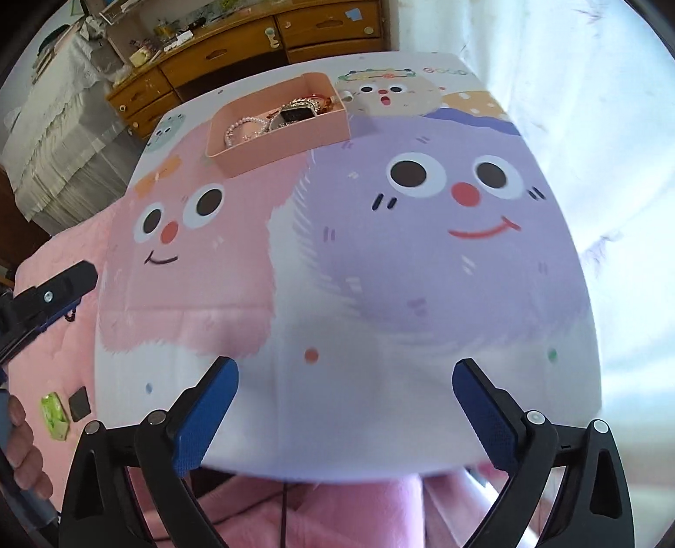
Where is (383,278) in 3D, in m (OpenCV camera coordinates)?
(0.042, 0.004, 0.240)

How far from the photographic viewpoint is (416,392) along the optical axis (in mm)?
203

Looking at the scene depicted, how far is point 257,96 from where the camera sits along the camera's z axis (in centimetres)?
32.4

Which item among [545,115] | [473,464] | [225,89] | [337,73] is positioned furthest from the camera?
[225,89]

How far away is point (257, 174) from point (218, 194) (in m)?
0.06

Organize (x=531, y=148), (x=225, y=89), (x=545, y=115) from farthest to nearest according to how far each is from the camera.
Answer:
(x=225, y=89) > (x=531, y=148) > (x=545, y=115)

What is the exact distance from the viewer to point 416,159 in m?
0.28

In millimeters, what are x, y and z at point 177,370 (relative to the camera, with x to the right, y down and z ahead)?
(-178, 104, 242)

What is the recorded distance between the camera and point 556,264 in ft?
0.70

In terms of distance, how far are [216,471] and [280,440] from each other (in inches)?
3.72

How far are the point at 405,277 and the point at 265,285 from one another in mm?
135

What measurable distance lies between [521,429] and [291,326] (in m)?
0.21

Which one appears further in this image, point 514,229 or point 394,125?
point 394,125

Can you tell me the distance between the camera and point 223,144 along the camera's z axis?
328 millimetres

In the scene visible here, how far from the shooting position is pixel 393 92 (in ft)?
1.10

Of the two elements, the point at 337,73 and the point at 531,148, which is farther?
the point at 337,73

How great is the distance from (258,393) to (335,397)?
0.07 metres

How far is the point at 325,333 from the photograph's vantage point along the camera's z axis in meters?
0.23

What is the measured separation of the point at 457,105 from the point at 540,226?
0.22m

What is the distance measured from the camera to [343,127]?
0.29 meters

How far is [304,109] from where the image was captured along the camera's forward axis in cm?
30.0

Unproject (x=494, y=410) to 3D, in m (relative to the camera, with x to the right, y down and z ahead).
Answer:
(0.054, 0.046, 0.071)

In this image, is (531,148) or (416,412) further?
(531,148)
